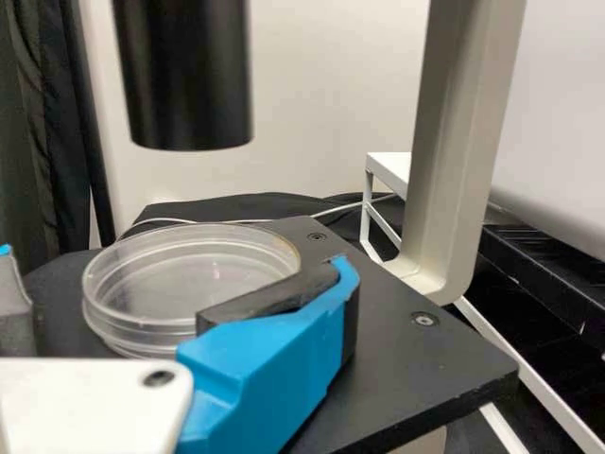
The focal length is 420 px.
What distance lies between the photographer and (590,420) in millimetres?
273

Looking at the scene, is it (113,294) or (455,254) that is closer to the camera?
(113,294)

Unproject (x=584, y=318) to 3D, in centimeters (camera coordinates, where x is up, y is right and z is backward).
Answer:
(-5.4, 16.2, -24.2)

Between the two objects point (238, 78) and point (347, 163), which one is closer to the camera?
point (238, 78)

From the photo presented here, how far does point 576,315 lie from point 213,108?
0.238 meters

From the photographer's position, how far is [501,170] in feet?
1.045

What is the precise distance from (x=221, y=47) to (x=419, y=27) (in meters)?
0.804

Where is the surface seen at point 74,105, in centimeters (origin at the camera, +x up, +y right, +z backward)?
(20.6, -39.2, -74.4)

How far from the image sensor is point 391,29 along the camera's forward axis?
31.94 inches

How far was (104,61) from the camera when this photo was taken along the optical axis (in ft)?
2.454

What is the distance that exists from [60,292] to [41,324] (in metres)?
0.024

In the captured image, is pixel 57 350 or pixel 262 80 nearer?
pixel 57 350

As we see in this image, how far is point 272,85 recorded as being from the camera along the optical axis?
2.668 feet

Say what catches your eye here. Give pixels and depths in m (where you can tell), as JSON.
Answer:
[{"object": "black cylinder", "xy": [184, 85], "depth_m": 0.127}, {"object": "petri dish", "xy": [162, 285]}, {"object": "microscope stage", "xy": [406, 363], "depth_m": 0.152}]

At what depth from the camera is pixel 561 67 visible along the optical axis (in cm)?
26.2

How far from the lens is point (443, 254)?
0.722ft

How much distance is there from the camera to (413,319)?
0.178 m

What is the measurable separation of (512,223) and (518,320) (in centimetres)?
12.1
